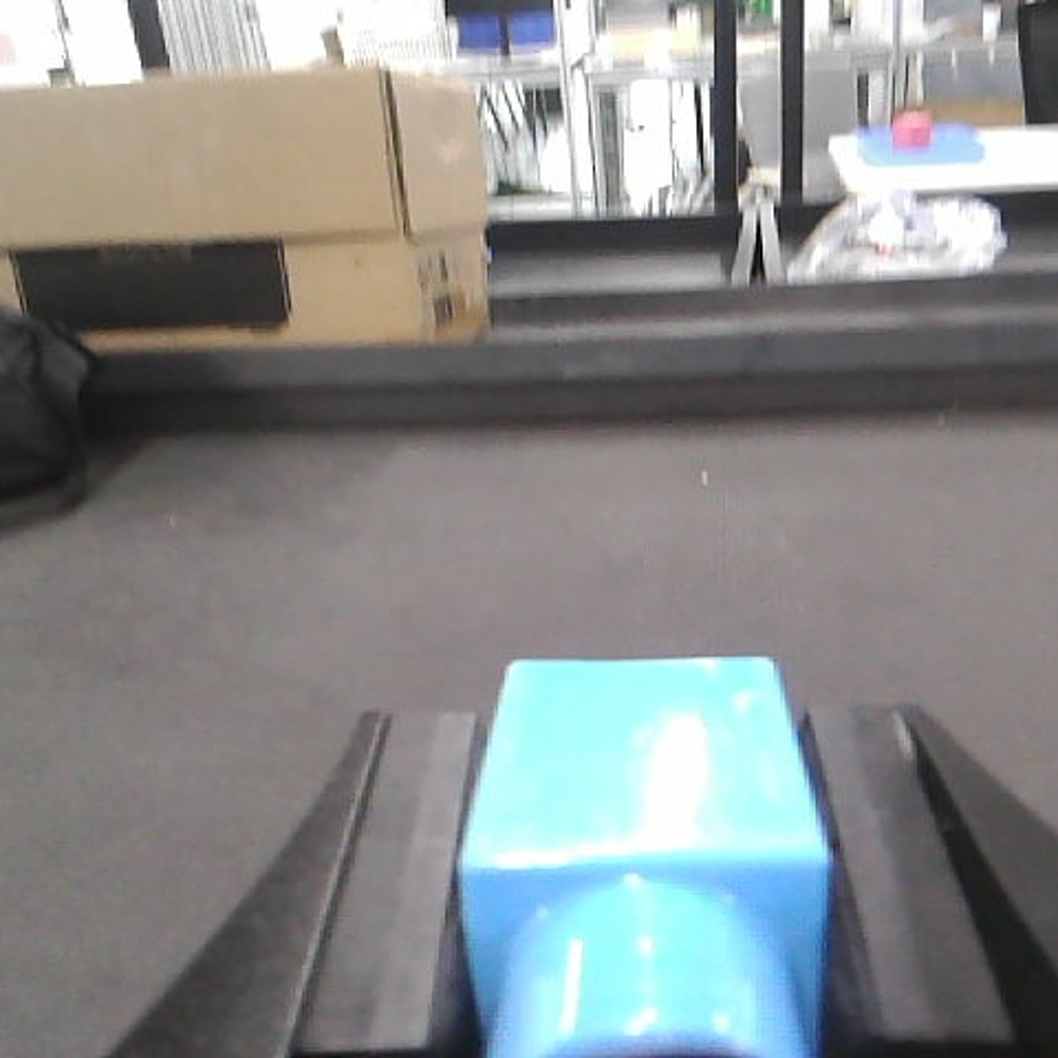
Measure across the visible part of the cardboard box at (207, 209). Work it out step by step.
Real size ≈ 21.4 cm
Endpoints: (204, 78), (212, 345)
Apparent size = √((212 − 204)² + (345 − 78)²) = 267 px
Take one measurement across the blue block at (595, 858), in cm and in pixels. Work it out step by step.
Real size ≈ 2.9 cm
Endpoints: (461, 858), (829, 858)
Apparent size = 829 − 461 = 368 px
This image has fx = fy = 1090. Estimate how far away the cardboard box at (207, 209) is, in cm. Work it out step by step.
Depth = focal length × real size / apparent size = 1090 × 21.4 / 267 = 87.4 cm
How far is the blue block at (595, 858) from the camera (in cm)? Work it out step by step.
Depth = focal length × real size / apparent size = 1090 × 2.9 / 368 = 8.6 cm
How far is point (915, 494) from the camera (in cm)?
76.9
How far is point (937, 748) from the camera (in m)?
0.103
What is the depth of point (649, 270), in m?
1.628
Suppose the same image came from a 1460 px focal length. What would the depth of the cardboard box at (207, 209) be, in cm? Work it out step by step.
Depth = focal length × real size / apparent size = 1460 × 21.4 / 267 = 117.0 cm
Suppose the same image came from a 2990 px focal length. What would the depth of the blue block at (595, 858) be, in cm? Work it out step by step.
Depth = focal length × real size / apparent size = 2990 × 2.9 / 368 = 23.6 cm
